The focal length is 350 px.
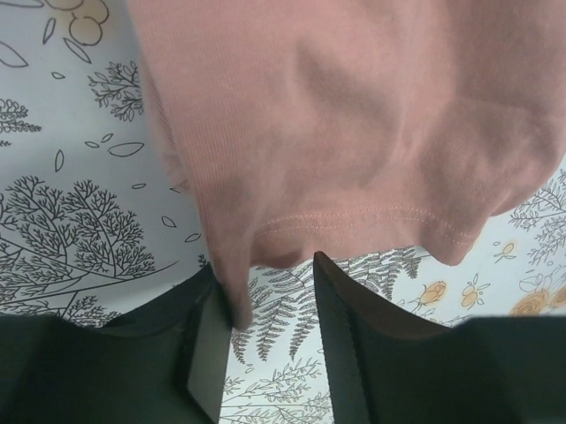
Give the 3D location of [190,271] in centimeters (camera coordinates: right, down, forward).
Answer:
(-3.6, 2.4, 14.8)

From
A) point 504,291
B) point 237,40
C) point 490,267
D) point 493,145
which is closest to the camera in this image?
point 237,40

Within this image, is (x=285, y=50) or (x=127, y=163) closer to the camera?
(x=285, y=50)

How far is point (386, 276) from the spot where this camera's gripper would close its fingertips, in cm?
7.8

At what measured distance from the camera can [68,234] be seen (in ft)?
0.404

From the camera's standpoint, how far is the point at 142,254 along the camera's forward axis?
0.448 ft

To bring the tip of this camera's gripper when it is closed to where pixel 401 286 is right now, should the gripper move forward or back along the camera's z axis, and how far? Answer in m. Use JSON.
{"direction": "forward", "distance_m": 0.053}

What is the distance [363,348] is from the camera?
61 mm

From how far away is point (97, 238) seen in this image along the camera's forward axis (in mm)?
127

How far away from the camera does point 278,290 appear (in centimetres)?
17.0

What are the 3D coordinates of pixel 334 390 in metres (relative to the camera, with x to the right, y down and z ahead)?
(0.016, 0.047, 0.093)

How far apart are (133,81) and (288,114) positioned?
5.4 cm

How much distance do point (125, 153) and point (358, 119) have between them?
0.077 meters

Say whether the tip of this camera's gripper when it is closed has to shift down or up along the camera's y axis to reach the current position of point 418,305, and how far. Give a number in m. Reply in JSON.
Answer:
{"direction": "down", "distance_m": 0.039}

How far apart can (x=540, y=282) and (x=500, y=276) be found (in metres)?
0.053

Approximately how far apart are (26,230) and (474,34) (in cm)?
16.1

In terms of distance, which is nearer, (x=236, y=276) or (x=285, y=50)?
(x=285, y=50)

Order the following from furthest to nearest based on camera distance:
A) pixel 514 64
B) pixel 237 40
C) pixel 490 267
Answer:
pixel 490 267 → pixel 514 64 → pixel 237 40

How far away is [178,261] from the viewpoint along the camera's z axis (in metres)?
0.143

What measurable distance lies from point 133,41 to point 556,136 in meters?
0.147

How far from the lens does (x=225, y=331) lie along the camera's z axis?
11.9 cm

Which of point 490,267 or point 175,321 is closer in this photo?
point 175,321

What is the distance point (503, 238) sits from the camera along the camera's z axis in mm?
214

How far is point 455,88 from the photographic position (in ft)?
0.408

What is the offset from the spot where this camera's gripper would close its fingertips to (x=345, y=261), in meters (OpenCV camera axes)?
(0.037, 0.005, 0.027)

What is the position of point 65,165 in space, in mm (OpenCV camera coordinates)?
(-69, -16, 112)

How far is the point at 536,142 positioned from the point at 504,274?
0.458 ft
